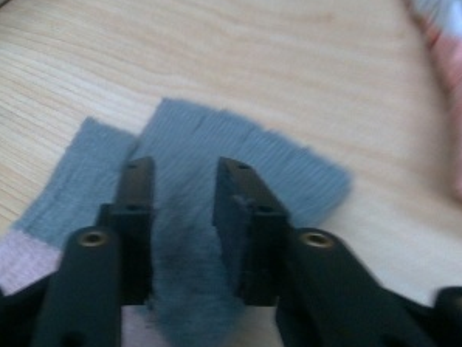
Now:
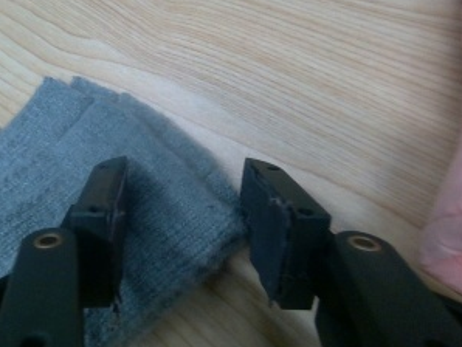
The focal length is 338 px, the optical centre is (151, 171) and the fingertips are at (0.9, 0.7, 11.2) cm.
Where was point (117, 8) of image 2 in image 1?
[186, 53]
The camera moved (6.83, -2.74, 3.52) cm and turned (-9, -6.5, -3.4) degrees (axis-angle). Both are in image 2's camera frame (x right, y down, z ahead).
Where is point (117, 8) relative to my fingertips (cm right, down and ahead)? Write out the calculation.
Same point in image 1: (186, 53)
Lens distortion: small
Without the rotation = (186, 53) rotated by (9, 6.5, 3.4) degrees = (239, -10)
Shift in x = 239 - 117 = 122 px
Pixels from centre = 239 - 151 = 88 px
Depth = (focal length * move right - pixels from centre * move ahead) / shift = (338 * 6.83 - 88 * 3.52) / 122 = (2308.54 - 309.76) / 122 = 1998.78 / 122 = 16.4 cm
Right of the camera = (x - centre x) * depth / focal length = (117 - 151) * 16.4 / 338 = -1.6 cm
Down from the camera = (y - centre y) * depth / focal length = (8 - 171) * 16.4 / 338 = -7.9 cm
Offset = (right, down, depth) - fingertips = (-1.6, -7.9, 16.4) - (0.9, 0.7, 11.2) = (-2.5, -8.6, 5.2) cm
Between the fingers? no
